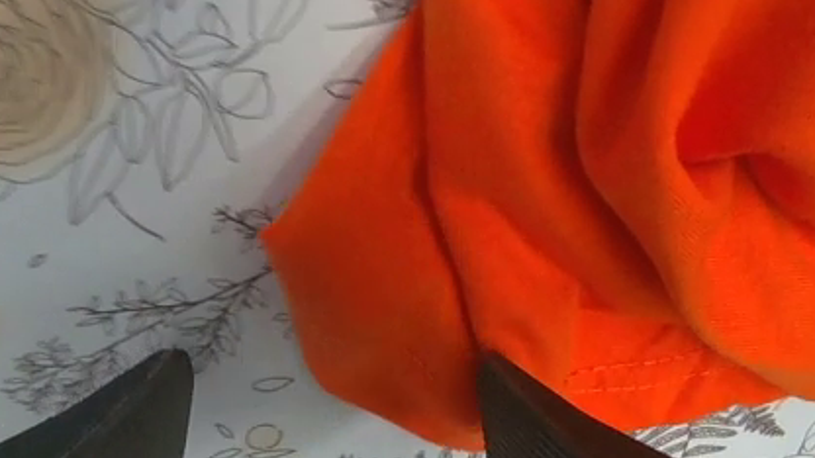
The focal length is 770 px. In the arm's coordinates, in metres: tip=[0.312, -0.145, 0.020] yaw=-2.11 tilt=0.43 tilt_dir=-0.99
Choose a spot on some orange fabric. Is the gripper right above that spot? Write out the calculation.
Orange fabric: at (390, 329)
Where the gripper would land: (327, 368)
Error right in the image: about 0.012 m
Error up in the image: about 0.009 m
Image right, in the arm's axes = (cos(yaw), sin(yaw)) = (cos(-2.11), sin(-2.11)) = (-0.513, -0.858)
Image up, in the arm's axes = (-sin(yaw), cos(yaw)) = (0.858, -0.513)
Move = error right * image right + error up * image up = 0.012 * (-0.513, -0.858) + 0.009 * (0.858, -0.513) = (0.002, -0.015) m
Goal = tip + move = (0.312, -0.145) + (0.002, -0.015) = (0.314, -0.160) m
Distance to move = sqrt(0.002^2 + (-0.015)^2) = 0.015 m
Lined up (within 0.02 m)? 0.015 < 0.02, so yes
